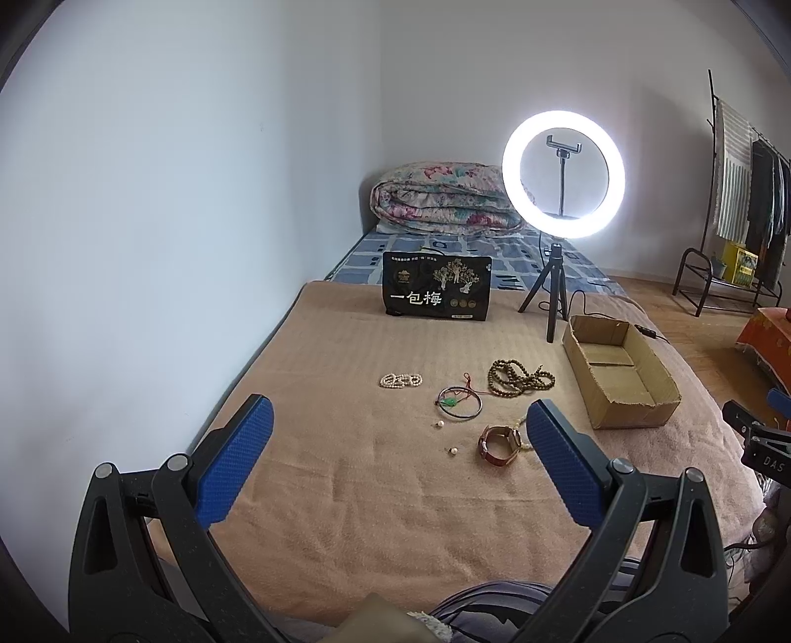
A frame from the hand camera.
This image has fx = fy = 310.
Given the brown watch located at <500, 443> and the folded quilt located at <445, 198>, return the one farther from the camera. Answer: The folded quilt.
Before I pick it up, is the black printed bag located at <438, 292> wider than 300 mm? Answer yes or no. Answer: No.
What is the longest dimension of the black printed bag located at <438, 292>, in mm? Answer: 240 mm.
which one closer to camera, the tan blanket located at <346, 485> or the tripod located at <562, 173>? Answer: The tan blanket.
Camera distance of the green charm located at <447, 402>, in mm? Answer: 458 mm.
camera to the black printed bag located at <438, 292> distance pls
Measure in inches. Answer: 26 in.
